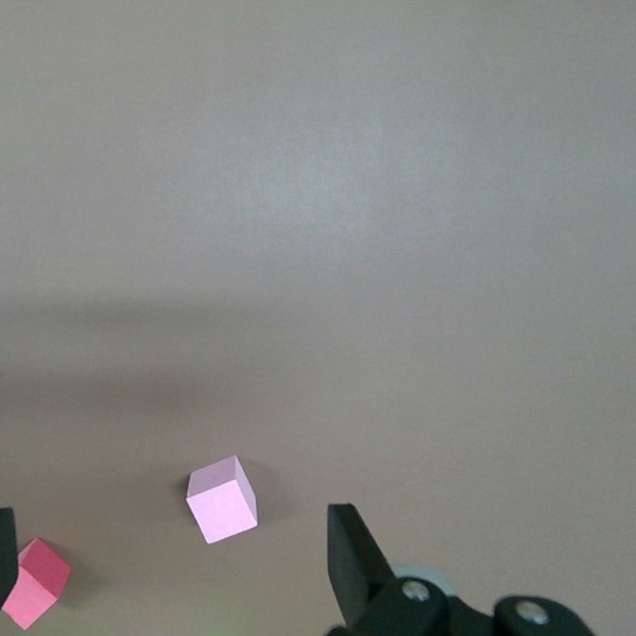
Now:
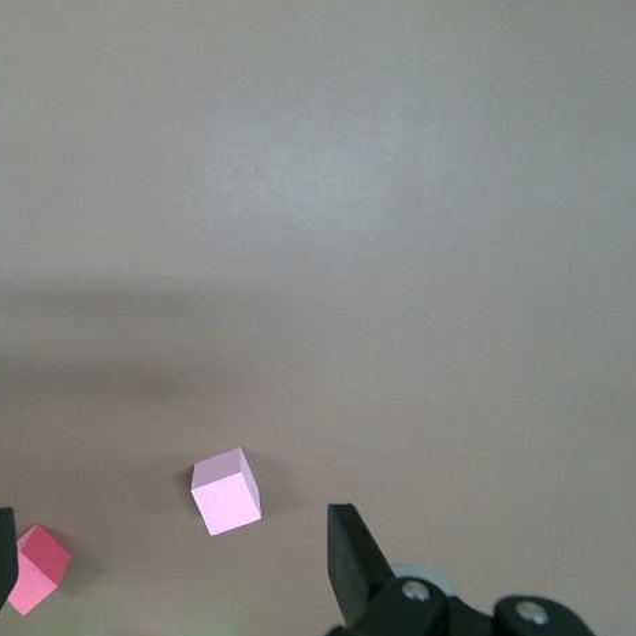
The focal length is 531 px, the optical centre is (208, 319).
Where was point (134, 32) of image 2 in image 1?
[116, 50]
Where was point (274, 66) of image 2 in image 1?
[254, 78]
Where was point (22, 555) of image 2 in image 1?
[22, 569]
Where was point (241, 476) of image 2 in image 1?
[236, 483]
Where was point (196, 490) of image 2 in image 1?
[192, 498]
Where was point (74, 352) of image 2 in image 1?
[68, 365]
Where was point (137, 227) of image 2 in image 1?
[126, 240]
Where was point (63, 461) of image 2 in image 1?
[61, 474]
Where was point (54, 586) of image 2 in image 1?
[54, 599]
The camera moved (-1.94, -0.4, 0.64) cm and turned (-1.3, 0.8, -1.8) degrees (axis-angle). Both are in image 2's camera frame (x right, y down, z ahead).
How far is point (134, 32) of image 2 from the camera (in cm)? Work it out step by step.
In image 1: (116, 50)
Lens distortion: small
Corrected for the turn = (116, 50) rotated by (1.3, -0.8, 1.8) degrees = (116, 31)
Disparity in x = 116 - 134 = -18 px
Pixels from centre = 116 - 208 = -92 px
Depth = (focal length × move right - pixels from centre × move ahead) / disparity = (531 × (-1.94) - (-92) × 0.64) / (-18) = (-1030.14 - (-58.88)) / (-18) = -971.26 / (-18) = 54.0 cm
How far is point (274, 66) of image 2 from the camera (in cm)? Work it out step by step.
In image 1: (254, 78)
Lens distortion: small
Corrected for the turn = (254, 78) rotated by (1.3, -0.8, 1.8) degrees = (255, 65)
Disparity in x = 255 - 274 = -19 px
Pixels from centre = 255 - 208 = 47 px
Depth = (focal length × move right - pixels from centre × move ahead) / disparity = (531 × (-1.94) - 47 × 0.64) / (-19) = (-1030.14 - 30.08) / (-19) = -1060.22 / (-19) = 55.8 cm
